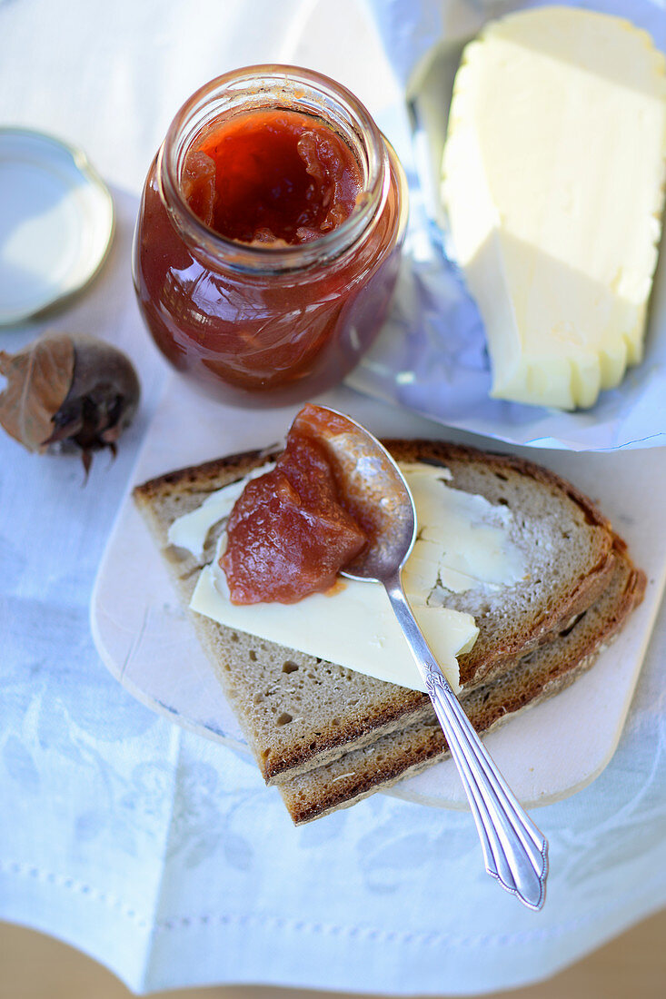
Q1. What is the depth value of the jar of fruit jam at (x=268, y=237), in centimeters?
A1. 29.4

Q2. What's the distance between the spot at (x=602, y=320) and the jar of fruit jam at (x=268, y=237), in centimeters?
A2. 10.8

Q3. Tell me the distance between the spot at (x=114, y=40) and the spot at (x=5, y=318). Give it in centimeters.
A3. 10.1

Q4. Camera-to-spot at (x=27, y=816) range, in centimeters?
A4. 37.3

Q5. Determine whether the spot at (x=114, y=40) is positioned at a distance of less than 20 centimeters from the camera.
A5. No

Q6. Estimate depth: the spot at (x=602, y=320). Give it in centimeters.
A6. 34.3

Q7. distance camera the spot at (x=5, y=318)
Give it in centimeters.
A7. 35.7

